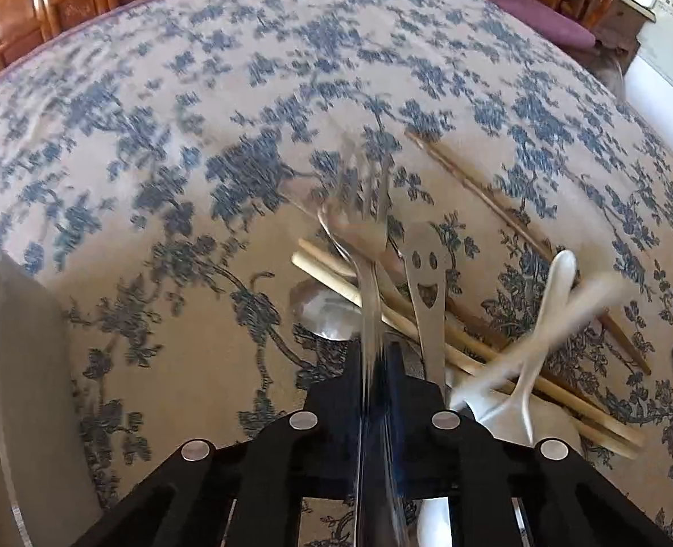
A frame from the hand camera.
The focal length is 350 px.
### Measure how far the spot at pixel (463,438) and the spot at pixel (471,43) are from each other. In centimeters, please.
37.6 cm or so.

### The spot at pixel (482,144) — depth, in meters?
Approximately 0.207 m.

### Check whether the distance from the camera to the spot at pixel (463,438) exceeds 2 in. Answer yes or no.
yes

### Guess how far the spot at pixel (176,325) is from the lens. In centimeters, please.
Estimated at 14.3 cm.

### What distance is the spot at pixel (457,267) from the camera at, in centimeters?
Looks like 16.1 cm.

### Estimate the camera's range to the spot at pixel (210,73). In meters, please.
0.239 m from the camera.

